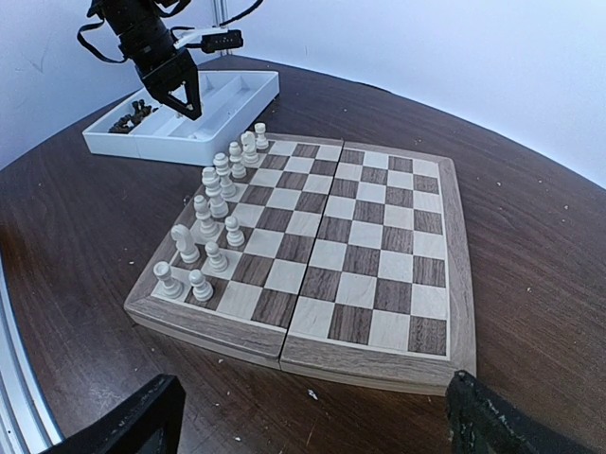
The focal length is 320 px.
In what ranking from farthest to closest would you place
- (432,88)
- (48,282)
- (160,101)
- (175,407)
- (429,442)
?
1. (432,88)
2. (160,101)
3. (48,282)
4. (429,442)
5. (175,407)

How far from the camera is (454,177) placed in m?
0.354

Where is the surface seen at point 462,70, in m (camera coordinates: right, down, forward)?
(0.284, -0.283, 0.496)

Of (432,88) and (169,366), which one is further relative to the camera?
(432,88)

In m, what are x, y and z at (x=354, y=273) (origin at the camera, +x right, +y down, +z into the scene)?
(0.039, 0.040, 0.260)

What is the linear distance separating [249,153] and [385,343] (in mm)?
257

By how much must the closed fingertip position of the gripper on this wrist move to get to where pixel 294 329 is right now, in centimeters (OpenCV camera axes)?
(-1.1, 2.2, 13.4)

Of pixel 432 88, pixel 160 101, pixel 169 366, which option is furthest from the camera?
pixel 432 88

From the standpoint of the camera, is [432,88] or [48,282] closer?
[48,282]

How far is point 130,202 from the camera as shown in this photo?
367 mm

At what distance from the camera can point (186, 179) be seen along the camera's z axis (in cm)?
39.8

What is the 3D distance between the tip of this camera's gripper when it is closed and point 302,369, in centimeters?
13.3

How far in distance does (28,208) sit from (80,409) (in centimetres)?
35.1

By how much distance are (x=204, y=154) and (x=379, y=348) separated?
0.319 metres

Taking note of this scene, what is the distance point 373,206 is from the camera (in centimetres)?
31.7

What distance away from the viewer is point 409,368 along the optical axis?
0.202 meters

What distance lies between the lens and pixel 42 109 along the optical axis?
52.5 cm

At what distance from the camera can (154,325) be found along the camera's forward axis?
0.241 meters

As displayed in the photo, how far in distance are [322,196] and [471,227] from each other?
0.561 feet

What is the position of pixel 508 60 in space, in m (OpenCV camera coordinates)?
(0.345, -0.283, 0.426)

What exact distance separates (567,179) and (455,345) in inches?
15.80

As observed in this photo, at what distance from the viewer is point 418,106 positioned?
1.801ft

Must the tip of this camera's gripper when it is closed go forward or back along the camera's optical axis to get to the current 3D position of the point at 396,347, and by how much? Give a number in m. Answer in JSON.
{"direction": "forward", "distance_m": 0.121}

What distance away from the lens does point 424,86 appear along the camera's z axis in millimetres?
565

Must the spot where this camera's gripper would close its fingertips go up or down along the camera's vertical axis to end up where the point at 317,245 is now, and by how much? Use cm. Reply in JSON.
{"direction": "up", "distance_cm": 3.6}

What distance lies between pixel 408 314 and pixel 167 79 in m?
0.360

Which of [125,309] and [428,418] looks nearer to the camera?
[428,418]
